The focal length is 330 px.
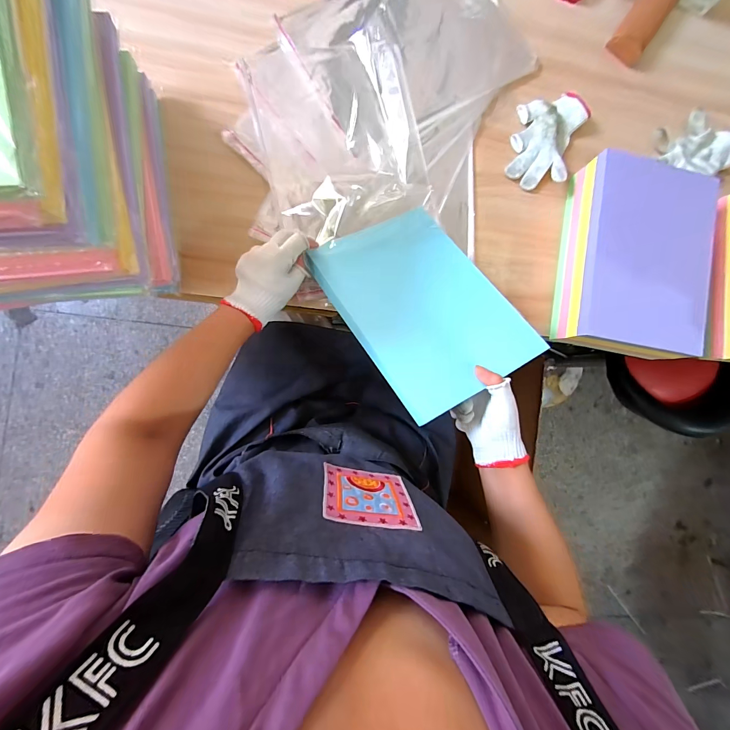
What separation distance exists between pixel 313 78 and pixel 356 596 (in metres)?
0.681

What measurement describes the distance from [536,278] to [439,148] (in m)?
0.275

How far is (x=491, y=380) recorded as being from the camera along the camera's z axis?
410 mm

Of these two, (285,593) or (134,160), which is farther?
(134,160)

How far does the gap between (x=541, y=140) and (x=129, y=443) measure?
0.734 meters

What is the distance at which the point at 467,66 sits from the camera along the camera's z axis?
1.840 feet

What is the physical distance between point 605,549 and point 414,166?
1765mm

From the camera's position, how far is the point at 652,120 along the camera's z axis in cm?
58.9

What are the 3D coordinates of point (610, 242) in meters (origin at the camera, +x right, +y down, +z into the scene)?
(0.525, -0.261, 0.707)

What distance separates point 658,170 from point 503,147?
0.316 m

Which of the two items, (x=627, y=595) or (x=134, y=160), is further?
(x=627, y=595)

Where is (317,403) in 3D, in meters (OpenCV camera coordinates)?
(-0.079, 0.063, 0.550)

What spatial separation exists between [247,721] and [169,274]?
44.4cm

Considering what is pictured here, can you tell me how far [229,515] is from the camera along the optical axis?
0.217m

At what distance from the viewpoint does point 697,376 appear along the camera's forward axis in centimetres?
88.9

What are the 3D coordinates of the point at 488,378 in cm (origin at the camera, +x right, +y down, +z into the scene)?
(15.4, 1.7, 41.3)

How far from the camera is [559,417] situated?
1.479 metres

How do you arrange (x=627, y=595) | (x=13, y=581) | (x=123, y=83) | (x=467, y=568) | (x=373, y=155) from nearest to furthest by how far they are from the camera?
(x=13, y=581) < (x=467, y=568) < (x=123, y=83) < (x=373, y=155) < (x=627, y=595)

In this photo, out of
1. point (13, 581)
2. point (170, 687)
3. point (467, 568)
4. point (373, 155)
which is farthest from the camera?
point (373, 155)

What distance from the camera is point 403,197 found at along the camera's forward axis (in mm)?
537

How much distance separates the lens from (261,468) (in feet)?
0.980

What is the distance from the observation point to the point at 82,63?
0.292 m

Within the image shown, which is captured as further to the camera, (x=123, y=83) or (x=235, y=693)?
(x=123, y=83)
